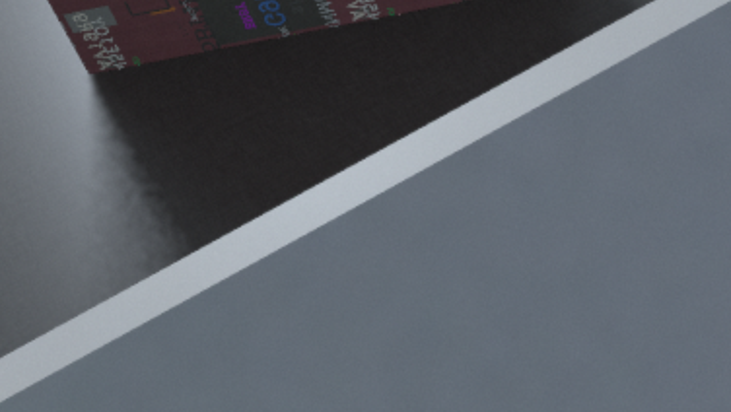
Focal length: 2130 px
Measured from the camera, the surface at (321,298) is 75 centimeters away.
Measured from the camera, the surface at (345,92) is 111 centimeters away.
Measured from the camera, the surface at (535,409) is 83 centimeters away.
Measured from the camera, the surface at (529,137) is 75 centimeters away.
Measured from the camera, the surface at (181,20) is 115 centimeters away.
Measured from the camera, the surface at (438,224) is 75 centimeters away.
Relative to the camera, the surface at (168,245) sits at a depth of 107 centimeters.
